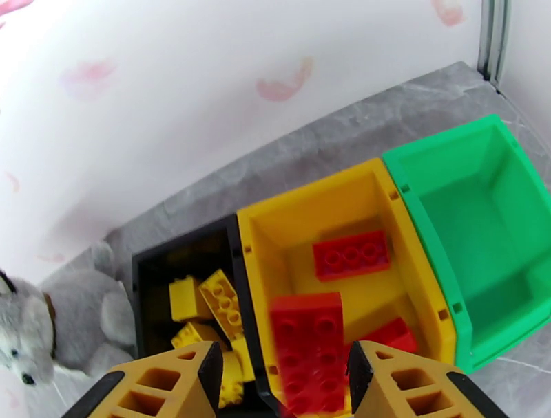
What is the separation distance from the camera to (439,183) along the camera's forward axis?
245mm

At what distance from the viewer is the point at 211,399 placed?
0.068 metres

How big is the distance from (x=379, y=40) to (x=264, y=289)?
27.9 centimetres

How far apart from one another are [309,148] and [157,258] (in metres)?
0.203

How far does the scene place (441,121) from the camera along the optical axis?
0.939ft

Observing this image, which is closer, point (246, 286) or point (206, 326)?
point (246, 286)

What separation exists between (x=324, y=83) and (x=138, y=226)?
0.309 m

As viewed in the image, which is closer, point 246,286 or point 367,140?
point 246,286

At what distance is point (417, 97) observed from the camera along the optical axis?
309 millimetres

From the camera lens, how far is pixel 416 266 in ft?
0.552

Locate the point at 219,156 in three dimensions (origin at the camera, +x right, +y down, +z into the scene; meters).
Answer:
(-0.077, -0.066, 0.346)

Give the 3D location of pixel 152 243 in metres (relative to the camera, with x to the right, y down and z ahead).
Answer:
(-0.171, 0.042, 0.354)

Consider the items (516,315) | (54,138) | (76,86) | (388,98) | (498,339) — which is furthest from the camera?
(388,98)

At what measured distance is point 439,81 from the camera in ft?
1.010

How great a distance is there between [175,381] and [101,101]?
0.893 feet

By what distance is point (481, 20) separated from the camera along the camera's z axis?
24.3cm

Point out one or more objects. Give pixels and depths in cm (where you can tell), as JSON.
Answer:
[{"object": "yellow bin", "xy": [310, 213], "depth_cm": 23.7}, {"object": "green bin", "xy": [482, 227], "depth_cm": 22.5}, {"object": "blurred red lego", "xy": [308, 347]}, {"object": "black bin", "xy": [148, 275], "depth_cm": 25.0}]

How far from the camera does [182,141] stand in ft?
1.022
